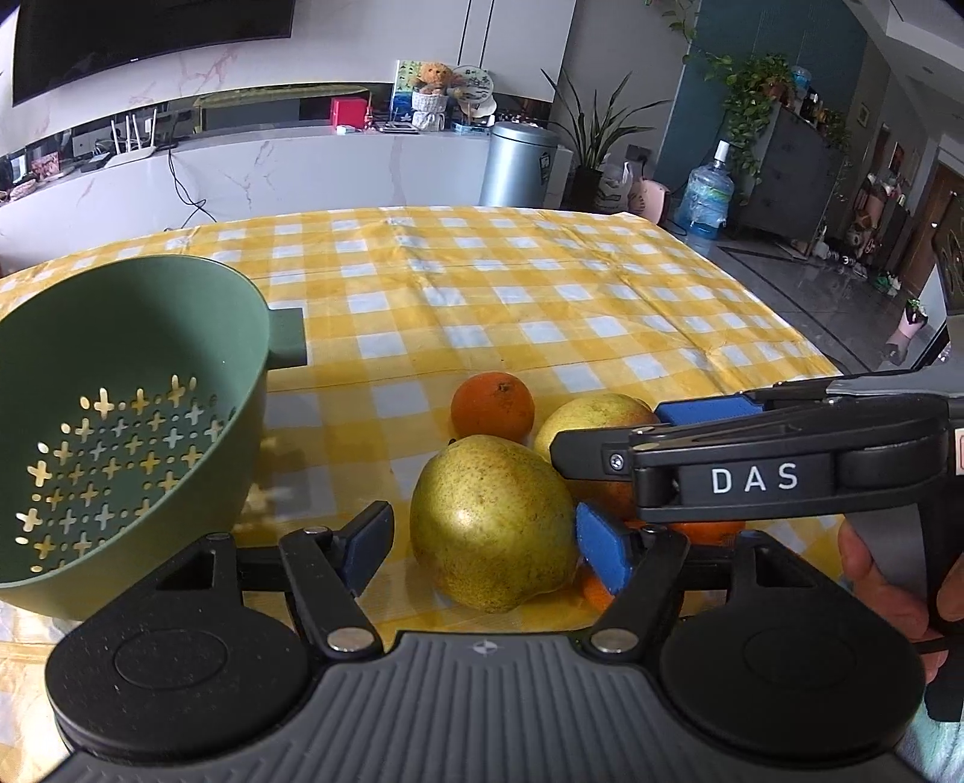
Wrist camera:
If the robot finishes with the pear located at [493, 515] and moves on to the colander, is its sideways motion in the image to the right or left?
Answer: left
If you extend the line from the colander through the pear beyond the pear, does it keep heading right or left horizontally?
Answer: right
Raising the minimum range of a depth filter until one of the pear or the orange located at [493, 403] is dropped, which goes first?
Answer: the pear
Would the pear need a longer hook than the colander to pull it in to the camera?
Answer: no
